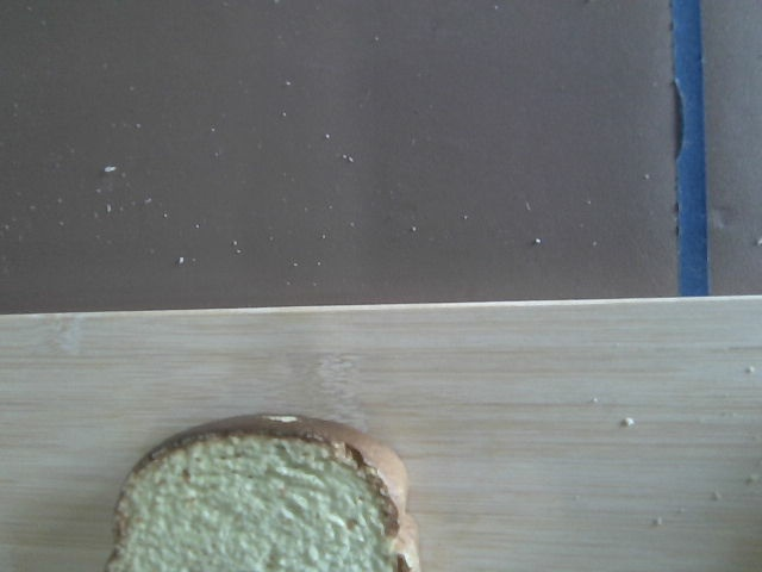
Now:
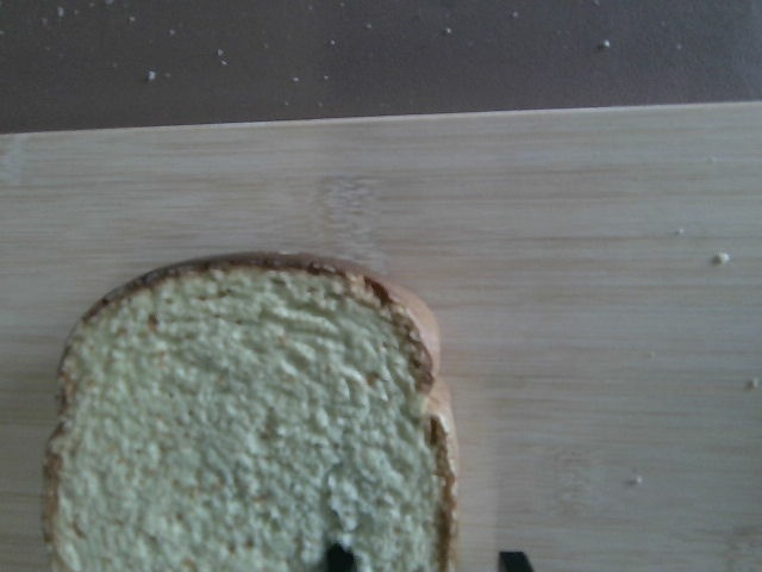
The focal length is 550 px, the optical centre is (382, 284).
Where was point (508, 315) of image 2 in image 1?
[463, 464]
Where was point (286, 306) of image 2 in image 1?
[286, 466]
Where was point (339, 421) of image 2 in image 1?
[327, 556]
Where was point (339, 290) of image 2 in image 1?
[326, 455]
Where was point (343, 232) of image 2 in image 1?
[332, 397]
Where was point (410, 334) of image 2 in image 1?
[380, 490]
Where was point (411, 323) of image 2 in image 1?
[381, 481]
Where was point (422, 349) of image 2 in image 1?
[389, 502]
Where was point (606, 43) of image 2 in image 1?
[537, 240]
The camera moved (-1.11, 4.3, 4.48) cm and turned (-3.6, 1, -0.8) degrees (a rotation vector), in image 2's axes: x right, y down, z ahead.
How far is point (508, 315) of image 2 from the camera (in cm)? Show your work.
Match in image 1: (463, 464)
Lens distortion: small
Without the rotation = (463, 464) rotated by (3.6, -1, 0.8) degrees = (450, 427)
Parallax in y = 427 - 315 = 112 px
Pixels from centre = 427 - 284 = 143 px
Depth = (focal length * move down - pixels from centre * move ahead) / parallax = (550 * 4.3 - 143 * 4.48) / 112 = (2365 - 640.64) / 112 = 1724.36 / 112 = 15.4 cm
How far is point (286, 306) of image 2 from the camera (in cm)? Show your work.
Match in image 1: (286, 466)
Lens distortion: small
Without the rotation = (286, 466) rotated by (3.6, -1, 0.8) degrees = (276, 428)
Parallax in y = 428 - 306 = 122 px
Pixels from centre = 428 - 284 = 144 px
Depth = (focal length * move down - pixels from centre * move ahead) / parallax = (550 * 4.3 - 144 * 4.48) / 122 = (2365 - 645.12) / 122 = 1719.88 / 122 = 14.1 cm
